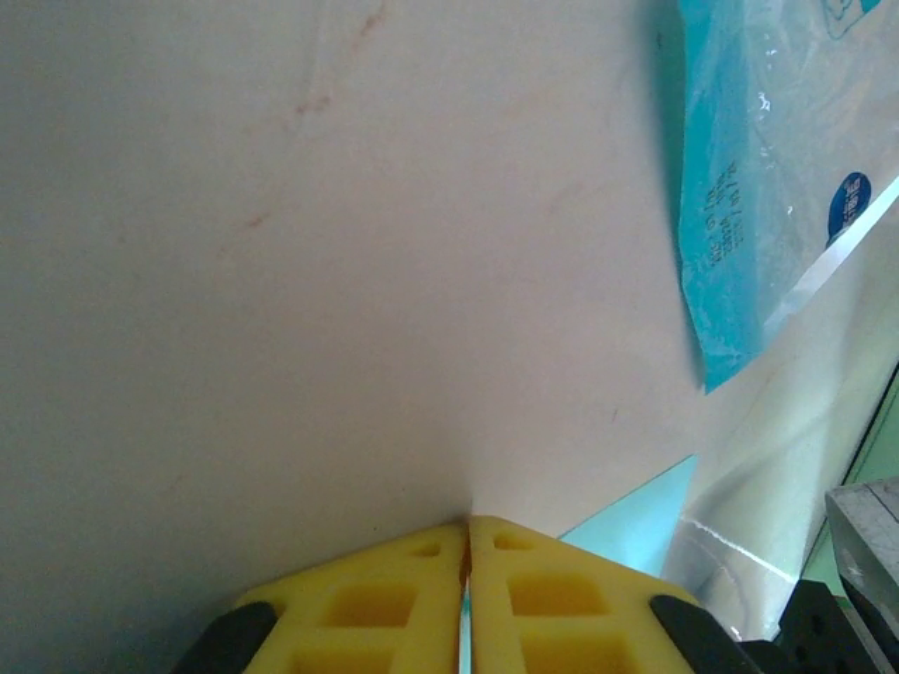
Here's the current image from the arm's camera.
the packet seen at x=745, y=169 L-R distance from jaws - right by 2.1 inches
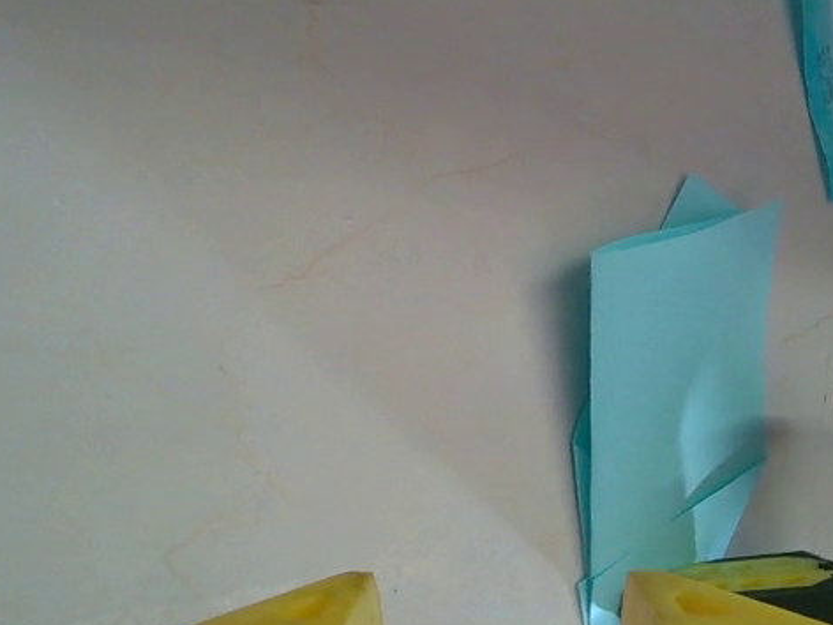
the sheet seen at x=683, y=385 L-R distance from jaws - right by 2.5 inches
